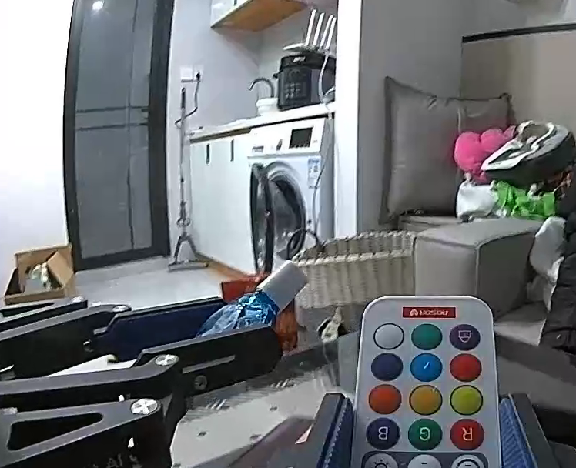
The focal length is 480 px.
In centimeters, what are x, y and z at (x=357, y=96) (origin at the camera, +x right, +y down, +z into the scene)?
(21.5, -46.4, 154.1)

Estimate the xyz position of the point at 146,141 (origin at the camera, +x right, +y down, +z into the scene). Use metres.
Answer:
(-0.994, -0.637, 3.114)

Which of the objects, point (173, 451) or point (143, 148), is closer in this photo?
point (173, 451)

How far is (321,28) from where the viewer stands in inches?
78.86

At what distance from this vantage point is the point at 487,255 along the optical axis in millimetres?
903

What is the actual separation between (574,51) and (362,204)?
925mm

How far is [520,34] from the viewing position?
1513mm

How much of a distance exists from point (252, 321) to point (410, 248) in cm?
132.3

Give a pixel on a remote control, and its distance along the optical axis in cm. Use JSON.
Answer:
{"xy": [424, 444], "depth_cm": 10.5}

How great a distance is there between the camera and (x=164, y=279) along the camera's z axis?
2.932 m

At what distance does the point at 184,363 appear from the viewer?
13.5cm

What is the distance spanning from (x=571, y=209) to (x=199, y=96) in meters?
2.721

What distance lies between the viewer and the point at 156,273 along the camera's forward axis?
307.8cm

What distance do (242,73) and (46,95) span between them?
1.524 m

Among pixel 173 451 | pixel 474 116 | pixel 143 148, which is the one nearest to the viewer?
pixel 173 451

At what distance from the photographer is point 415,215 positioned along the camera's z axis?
1.573m

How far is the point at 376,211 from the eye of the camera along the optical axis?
5.345 ft

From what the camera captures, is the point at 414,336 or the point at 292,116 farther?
the point at 292,116
